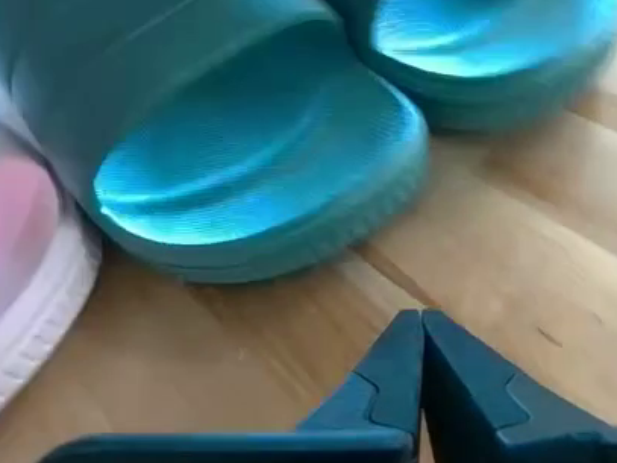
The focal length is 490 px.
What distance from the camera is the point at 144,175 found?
0.510 ft

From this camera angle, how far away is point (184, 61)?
0.460 feet

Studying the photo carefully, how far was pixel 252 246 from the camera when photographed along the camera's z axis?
5.27 inches

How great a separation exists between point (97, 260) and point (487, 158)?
0.133m

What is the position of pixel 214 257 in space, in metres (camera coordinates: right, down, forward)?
(-0.025, 0.007, 0.137)

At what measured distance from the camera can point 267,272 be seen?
140 mm

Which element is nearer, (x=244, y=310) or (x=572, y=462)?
(x=572, y=462)

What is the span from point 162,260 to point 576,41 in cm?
14.1

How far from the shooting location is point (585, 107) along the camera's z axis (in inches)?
6.39

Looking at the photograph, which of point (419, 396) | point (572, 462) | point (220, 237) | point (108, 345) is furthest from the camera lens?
point (108, 345)

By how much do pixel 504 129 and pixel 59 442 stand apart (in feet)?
0.537

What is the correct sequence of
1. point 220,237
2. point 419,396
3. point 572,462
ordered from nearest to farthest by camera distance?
point 572,462 → point 419,396 → point 220,237

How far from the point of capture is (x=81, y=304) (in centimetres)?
16.0

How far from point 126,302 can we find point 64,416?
0.036 meters

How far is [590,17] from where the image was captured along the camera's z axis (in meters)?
0.151

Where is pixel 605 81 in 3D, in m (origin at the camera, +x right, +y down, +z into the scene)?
(0.108, -0.055, 0.167)

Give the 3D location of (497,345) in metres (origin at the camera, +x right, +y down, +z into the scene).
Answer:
(0.049, 0.030, 0.122)

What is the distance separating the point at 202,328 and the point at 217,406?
2.5cm

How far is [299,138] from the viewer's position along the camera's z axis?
0.151 m

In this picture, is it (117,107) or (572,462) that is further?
(117,107)

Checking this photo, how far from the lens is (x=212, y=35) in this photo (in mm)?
141

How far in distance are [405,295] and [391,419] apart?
8.2 centimetres

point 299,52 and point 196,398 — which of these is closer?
point 196,398
